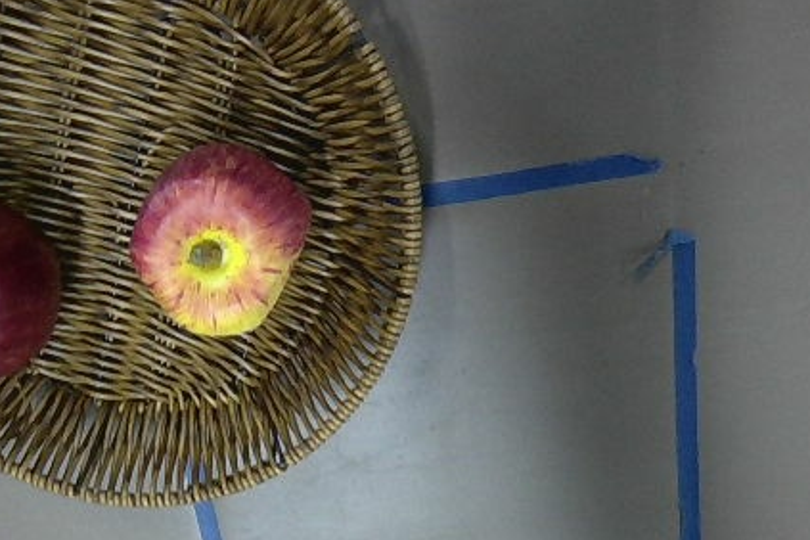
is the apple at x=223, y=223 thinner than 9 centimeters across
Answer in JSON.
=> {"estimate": true}
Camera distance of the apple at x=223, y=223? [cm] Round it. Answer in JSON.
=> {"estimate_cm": 33}
